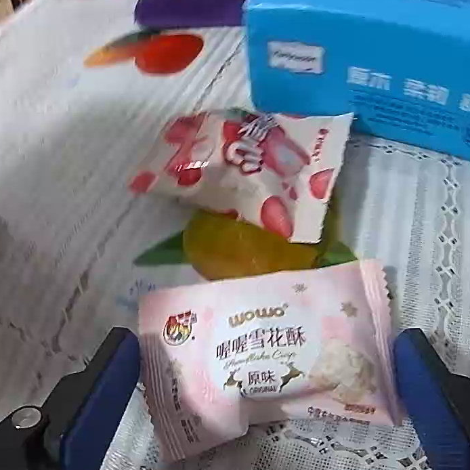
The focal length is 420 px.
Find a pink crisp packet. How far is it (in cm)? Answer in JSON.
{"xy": [231, 355], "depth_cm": 10.6}
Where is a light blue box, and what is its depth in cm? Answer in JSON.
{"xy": [458, 62], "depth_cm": 13.3}
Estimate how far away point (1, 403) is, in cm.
11.6
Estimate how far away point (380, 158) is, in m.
0.167
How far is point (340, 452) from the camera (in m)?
0.102
